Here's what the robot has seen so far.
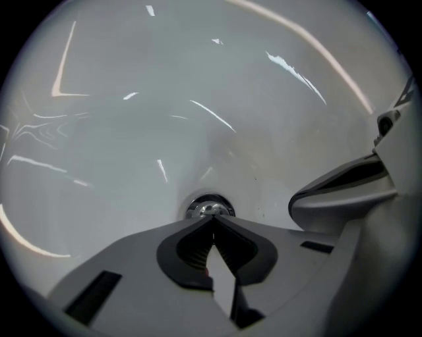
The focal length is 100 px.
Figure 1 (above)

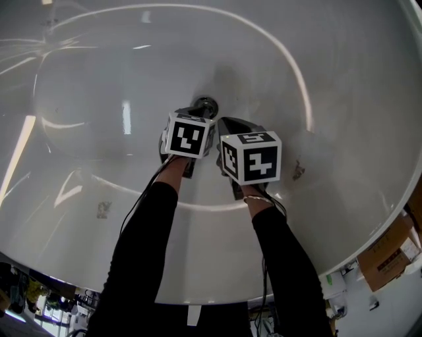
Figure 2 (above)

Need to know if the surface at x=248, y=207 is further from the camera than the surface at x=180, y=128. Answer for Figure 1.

yes

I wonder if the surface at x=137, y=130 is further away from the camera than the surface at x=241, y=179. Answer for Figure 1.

no

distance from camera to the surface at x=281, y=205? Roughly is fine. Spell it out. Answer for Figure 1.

fourteen centimetres

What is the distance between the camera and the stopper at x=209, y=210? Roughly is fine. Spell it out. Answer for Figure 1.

eleven centimetres

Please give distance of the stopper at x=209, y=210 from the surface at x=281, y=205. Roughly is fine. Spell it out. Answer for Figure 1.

thirteen centimetres

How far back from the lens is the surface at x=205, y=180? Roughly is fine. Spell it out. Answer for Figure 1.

eleven centimetres

